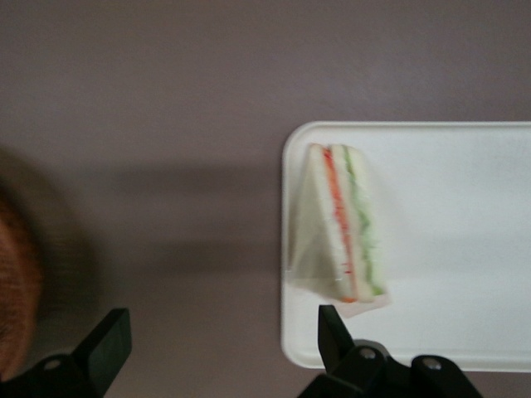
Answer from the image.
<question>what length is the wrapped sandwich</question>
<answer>164 millimeters</answer>
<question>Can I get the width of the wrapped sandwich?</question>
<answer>80 millimeters</answer>
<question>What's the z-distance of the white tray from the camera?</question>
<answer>323 millimeters</answer>
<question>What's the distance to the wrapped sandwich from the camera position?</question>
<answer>334 millimeters</answer>
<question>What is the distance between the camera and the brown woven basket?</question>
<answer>293 millimeters</answer>
